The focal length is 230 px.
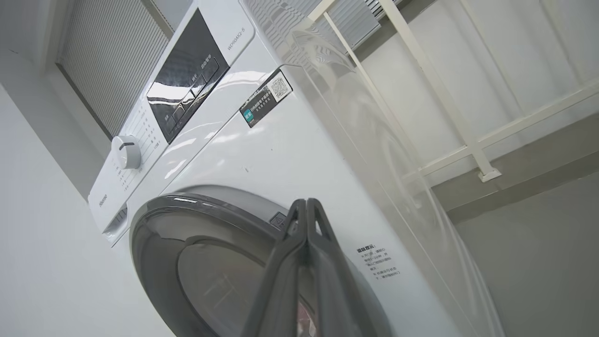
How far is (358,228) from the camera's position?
0.212m

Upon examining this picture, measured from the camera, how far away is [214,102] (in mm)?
251

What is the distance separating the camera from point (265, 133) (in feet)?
0.767

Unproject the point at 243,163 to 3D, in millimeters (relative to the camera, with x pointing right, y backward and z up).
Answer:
(-63, -257, 29)

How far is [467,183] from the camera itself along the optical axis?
103.3cm

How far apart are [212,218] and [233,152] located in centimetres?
7.7

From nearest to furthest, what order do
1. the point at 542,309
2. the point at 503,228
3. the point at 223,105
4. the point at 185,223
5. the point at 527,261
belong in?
the point at 223,105
the point at 185,223
the point at 542,309
the point at 527,261
the point at 503,228

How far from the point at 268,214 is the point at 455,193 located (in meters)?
1.088

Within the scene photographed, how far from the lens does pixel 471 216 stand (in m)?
0.922

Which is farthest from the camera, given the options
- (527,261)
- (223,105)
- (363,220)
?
(527,261)

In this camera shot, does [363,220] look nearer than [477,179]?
Yes

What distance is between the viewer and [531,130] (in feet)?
2.943

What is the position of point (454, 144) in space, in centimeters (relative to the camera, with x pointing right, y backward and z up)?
(69.8, -101.1, 19.9)

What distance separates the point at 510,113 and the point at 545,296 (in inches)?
28.48

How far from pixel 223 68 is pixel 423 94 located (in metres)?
1.014

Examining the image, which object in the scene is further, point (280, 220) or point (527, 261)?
point (527, 261)

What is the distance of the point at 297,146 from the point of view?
22.3cm

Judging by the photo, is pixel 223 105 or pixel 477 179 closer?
pixel 223 105

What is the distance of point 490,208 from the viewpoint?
890 millimetres

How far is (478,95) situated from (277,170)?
107.6 centimetres

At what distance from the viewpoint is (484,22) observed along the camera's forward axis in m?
0.795

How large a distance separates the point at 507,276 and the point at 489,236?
206 millimetres

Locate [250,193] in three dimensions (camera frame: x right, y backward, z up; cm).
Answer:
(-5.7, -26.6, -0.5)
